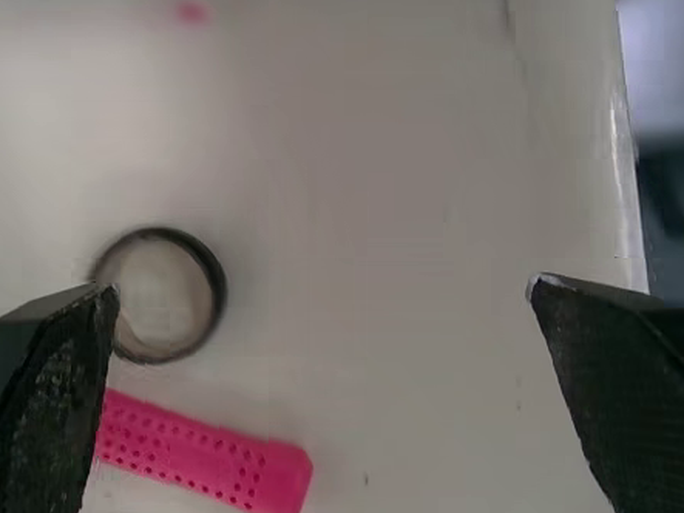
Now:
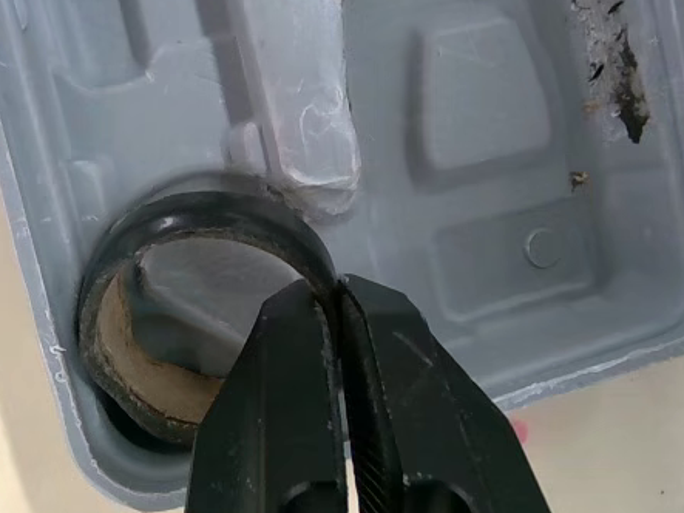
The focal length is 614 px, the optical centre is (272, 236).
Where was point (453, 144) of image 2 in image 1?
out of view
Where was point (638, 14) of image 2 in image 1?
out of view
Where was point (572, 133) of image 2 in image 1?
out of view
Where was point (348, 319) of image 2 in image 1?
on the gripper
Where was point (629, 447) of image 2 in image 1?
[294, 44]
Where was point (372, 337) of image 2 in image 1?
on the gripper
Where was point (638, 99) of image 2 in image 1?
out of view
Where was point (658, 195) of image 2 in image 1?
out of view
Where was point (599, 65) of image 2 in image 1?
out of view
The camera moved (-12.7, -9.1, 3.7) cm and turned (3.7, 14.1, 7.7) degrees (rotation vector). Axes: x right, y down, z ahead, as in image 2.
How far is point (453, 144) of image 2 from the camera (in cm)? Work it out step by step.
In image 1: out of view, so can't triangulate
Depth by eye ≈ 12.3 cm
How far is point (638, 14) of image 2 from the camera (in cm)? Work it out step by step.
In image 1: out of view, so can't triangulate
Depth by eye ≈ 11.3 cm
